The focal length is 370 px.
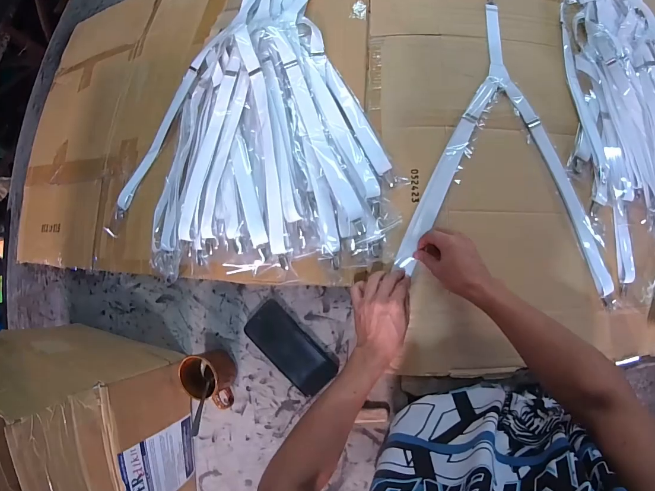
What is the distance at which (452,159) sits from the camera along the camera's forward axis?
1.803 ft

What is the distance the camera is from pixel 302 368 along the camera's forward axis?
579mm

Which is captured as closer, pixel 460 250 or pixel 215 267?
pixel 460 250

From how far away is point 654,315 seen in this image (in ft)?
1.41

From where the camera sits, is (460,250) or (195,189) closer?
(460,250)

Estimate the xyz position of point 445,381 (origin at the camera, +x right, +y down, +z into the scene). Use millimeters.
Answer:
(178, 214, 520)

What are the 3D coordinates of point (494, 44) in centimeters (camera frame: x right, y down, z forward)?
(29.7, -37.5, 55.1)

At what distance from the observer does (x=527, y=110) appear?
0.53 m

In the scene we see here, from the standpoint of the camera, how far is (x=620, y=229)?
0.47m

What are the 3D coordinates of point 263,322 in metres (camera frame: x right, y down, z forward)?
(-0.110, 0.128, 0.602)

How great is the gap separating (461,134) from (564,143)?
18.9 centimetres

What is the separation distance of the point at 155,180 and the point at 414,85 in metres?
0.51

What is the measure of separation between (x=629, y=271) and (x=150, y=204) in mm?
870

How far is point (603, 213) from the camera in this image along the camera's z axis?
48.7 centimetres

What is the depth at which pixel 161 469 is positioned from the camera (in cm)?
48.3

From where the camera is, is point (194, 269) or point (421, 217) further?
point (194, 269)

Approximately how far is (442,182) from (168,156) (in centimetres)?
50.9

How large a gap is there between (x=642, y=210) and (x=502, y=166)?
0.28m

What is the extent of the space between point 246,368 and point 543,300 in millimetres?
510

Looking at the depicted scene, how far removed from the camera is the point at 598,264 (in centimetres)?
47.9

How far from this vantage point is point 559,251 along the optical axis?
0.50m
